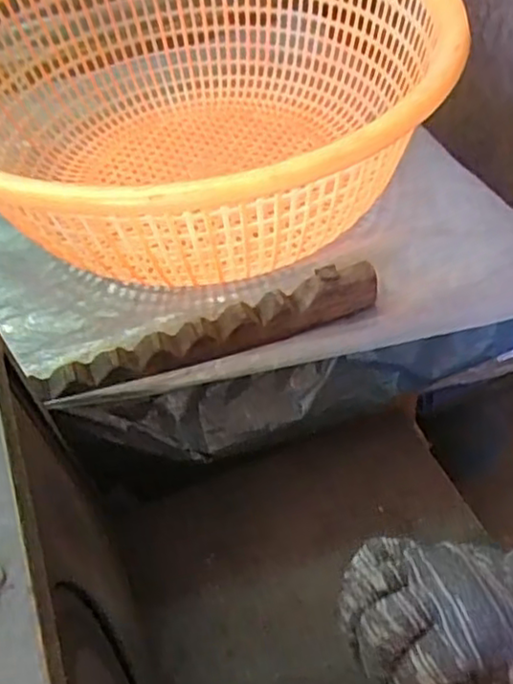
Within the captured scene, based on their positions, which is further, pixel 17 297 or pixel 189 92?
pixel 189 92

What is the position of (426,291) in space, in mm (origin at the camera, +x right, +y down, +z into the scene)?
(126, -36, 492)

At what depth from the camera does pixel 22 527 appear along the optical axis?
0.27 m

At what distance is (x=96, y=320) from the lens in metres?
0.51

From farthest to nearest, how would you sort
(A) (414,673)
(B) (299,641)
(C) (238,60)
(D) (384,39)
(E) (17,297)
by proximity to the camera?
(C) (238,60) → (D) (384,39) → (E) (17,297) → (B) (299,641) → (A) (414,673)

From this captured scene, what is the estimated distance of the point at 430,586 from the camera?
0.31 m

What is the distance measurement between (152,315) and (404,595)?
0.29 metres

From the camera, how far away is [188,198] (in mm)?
394

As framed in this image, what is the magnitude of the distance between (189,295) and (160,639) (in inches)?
9.88

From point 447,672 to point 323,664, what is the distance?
154mm

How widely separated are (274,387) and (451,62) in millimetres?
243

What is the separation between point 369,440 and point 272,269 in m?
0.17

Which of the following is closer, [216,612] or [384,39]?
[216,612]

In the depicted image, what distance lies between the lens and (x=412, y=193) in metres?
0.58

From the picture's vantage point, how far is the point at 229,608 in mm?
457

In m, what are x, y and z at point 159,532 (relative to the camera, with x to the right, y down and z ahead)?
(-0.077, 0.151, 0.514)

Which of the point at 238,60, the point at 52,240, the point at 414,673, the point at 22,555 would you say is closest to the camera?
the point at 22,555

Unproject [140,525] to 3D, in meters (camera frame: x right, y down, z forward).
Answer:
(-0.092, 0.146, 0.516)

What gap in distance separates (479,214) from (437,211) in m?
0.03

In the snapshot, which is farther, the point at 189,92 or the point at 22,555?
the point at 189,92

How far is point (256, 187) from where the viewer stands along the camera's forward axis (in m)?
0.40

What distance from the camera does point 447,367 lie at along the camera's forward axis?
491 millimetres

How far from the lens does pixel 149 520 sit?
1.707ft
